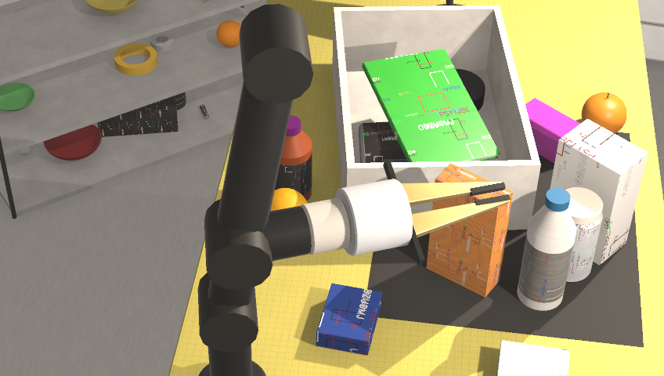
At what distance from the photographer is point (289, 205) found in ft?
5.581

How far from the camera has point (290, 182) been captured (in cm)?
175.9

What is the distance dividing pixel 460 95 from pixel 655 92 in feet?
6.049

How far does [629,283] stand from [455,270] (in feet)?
0.782

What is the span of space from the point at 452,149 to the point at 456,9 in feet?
0.984

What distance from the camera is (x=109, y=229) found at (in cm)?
306.4

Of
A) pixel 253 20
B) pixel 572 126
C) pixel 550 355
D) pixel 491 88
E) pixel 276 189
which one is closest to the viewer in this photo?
pixel 253 20

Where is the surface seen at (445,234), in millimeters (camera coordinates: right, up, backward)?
(148, -61, -1641)

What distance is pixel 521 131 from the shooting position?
175.3 centimetres

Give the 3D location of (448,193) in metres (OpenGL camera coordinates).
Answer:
(0.123, -0.005, -1.328)

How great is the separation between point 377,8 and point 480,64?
0.201 m

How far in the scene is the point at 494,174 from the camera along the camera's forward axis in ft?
5.545

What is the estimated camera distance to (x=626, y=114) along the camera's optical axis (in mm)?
1893

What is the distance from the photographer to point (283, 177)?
175.5cm

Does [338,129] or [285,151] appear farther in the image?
[338,129]

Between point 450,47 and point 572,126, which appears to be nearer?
point 572,126

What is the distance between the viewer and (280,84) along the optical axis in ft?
3.843

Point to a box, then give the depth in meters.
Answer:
(604, 176), 1.624 meters
